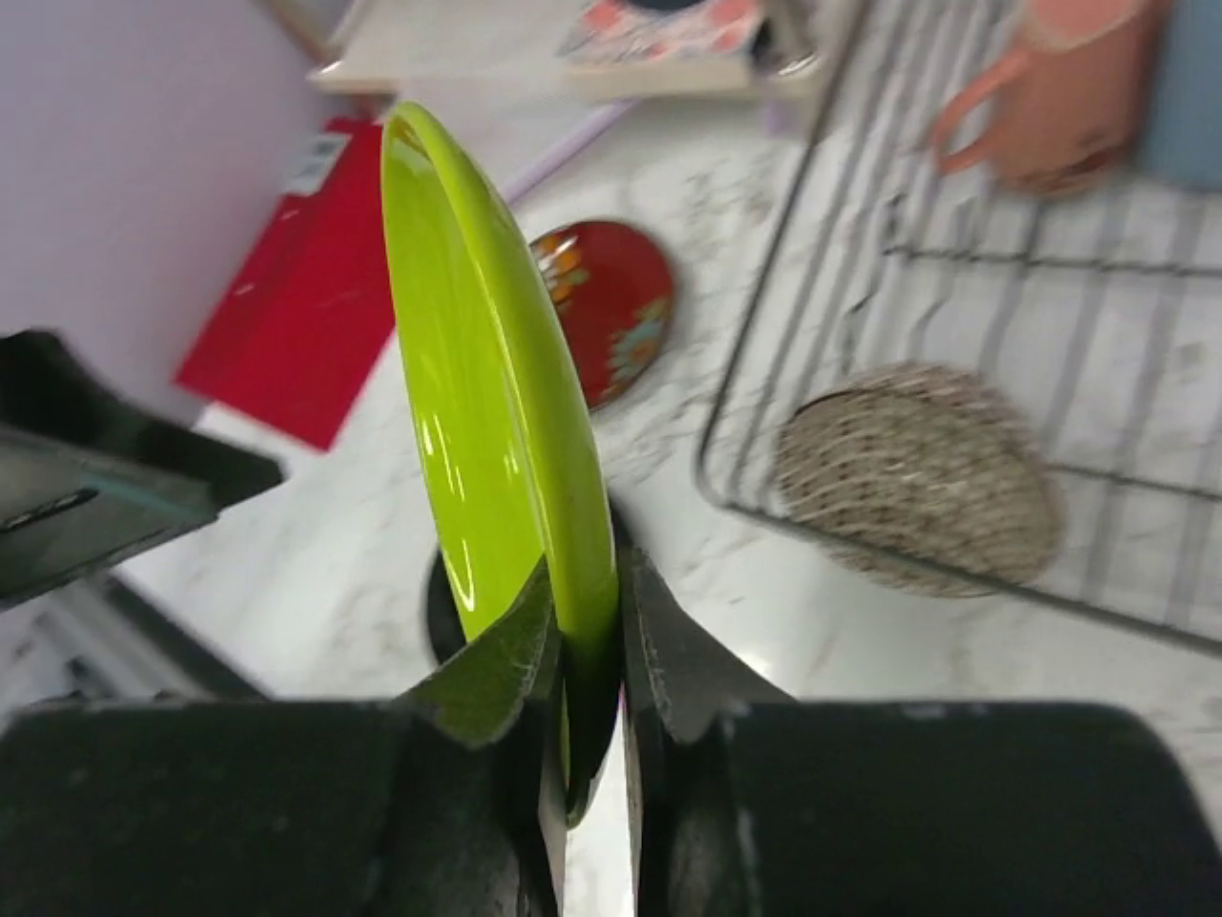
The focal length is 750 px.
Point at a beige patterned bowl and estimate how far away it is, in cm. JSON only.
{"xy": [913, 459], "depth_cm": 30.3}
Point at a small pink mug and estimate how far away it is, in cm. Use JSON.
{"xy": [1072, 77], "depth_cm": 33.0}
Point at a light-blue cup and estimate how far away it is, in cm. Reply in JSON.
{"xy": [1180, 144], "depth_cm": 34.8}
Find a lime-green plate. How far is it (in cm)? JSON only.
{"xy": [527, 411], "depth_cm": 10.0}
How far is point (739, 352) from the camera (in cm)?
46.1
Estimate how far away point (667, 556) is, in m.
0.43
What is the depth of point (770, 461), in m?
0.43
